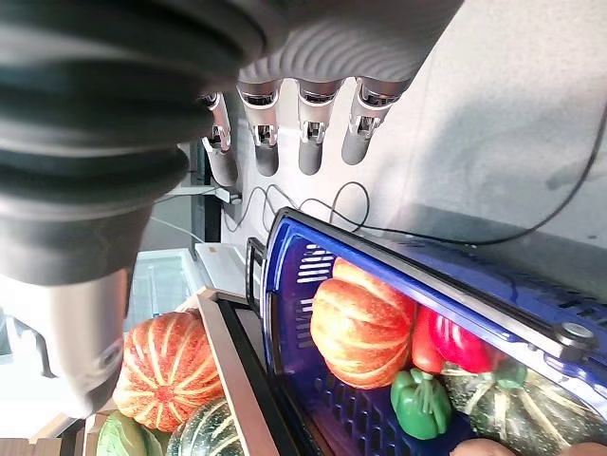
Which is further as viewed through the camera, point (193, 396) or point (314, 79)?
point (193, 396)

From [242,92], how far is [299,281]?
0.423 m

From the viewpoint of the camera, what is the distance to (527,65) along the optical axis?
0.465 m

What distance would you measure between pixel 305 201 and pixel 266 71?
3.290 ft

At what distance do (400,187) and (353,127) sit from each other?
1.887 feet

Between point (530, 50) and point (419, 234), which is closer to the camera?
point (530, 50)

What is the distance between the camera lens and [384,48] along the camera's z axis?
79mm

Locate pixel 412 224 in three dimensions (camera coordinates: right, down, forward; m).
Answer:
(0.266, -0.051, 0.661)

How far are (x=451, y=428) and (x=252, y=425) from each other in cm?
26.6

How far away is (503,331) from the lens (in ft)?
0.593

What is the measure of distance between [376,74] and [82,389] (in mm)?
116

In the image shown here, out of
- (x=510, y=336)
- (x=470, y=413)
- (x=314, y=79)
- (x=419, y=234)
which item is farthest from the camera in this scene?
(x=419, y=234)

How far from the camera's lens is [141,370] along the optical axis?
53.1 cm

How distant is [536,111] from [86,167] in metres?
0.611

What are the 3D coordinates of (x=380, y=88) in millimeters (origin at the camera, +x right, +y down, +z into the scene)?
(34, -60, 112)

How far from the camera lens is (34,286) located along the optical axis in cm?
5.5

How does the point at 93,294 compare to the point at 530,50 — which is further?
the point at 530,50

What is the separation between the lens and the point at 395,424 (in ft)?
1.422

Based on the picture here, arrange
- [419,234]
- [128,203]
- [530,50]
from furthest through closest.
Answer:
1. [419,234]
2. [530,50]
3. [128,203]

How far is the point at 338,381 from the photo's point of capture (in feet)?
1.651

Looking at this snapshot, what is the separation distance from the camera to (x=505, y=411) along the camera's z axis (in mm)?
354

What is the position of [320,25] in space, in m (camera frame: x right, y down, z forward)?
(0.006, -0.049, 0.066)

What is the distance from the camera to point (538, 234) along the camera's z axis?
0.458 metres
